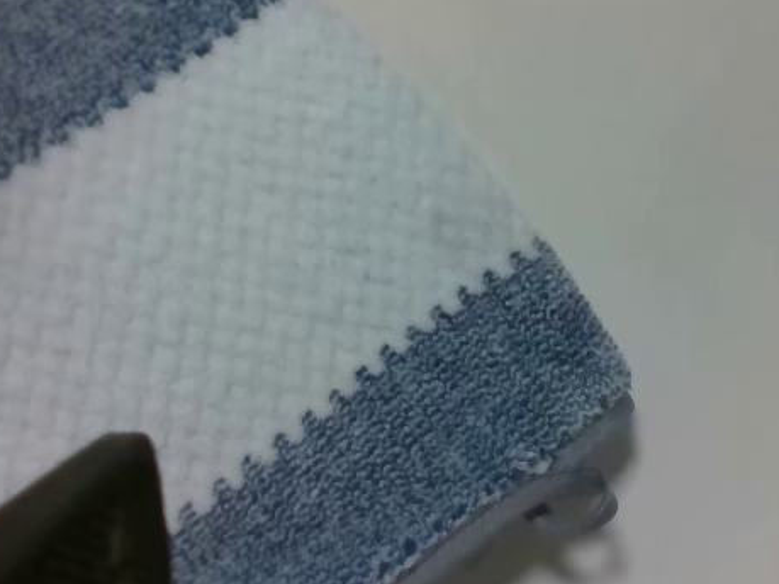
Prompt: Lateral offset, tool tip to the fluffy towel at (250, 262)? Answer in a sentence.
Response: The TCP must translate sideways to align with the fluffy towel at (250, 262), by 6.5 centimetres to the left.

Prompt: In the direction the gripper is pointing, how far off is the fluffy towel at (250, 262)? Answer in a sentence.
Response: To be level with the fluffy towel at (250, 262), the gripper must still advance 13.8 centimetres.

